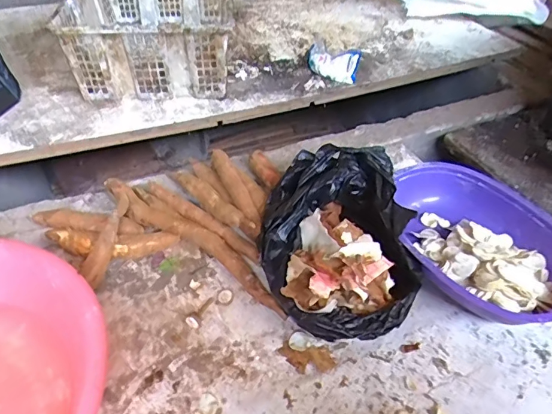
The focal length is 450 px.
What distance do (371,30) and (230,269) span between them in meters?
0.868

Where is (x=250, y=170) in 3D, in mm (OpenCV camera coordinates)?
(-46, -65, 801)

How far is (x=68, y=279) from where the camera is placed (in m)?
0.519

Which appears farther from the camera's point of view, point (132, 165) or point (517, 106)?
point (132, 165)

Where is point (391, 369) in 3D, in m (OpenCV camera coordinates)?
(0.143, 0.200, 0.550)

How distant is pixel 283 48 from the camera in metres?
1.140

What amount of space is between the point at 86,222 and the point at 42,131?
270mm

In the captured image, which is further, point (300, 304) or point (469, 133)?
point (469, 133)

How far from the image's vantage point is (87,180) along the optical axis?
5.103ft

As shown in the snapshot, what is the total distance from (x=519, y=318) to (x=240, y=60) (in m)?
0.834

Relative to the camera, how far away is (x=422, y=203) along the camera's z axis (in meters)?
0.725

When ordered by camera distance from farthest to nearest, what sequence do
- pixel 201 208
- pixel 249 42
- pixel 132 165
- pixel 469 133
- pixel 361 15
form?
1. pixel 132 165
2. pixel 361 15
3. pixel 249 42
4. pixel 469 133
5. pixel 201 208

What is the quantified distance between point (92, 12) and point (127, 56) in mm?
254

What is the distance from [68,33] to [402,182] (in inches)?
25.68

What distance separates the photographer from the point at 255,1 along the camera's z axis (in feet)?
4.525

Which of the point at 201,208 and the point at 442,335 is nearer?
the point at 442,335

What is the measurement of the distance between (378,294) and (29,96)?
2.689 ft

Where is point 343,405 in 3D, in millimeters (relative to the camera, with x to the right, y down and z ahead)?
(79, 231, 519)

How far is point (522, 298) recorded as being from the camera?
1.846 feet

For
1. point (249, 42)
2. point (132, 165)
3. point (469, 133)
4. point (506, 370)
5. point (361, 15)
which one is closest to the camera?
point (506, 370)

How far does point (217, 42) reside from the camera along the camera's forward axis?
85.9 cm

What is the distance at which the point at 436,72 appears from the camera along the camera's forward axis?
108.7 cm

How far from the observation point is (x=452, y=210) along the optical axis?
72.3 centimetres
